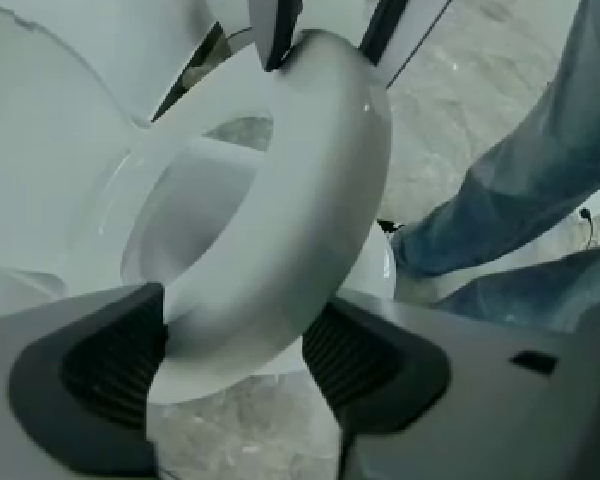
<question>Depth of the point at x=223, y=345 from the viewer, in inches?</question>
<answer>3.2 in</answer>
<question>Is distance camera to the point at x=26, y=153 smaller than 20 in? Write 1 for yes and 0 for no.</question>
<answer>1</answer>
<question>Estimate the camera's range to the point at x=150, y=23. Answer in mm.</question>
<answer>591 mm</answer>
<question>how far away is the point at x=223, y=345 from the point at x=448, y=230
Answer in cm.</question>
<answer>60.1 cm</answer>
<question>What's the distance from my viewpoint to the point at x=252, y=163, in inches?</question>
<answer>16.4 in</answer>
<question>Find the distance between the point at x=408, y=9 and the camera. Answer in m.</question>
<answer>0.096 m</answer>
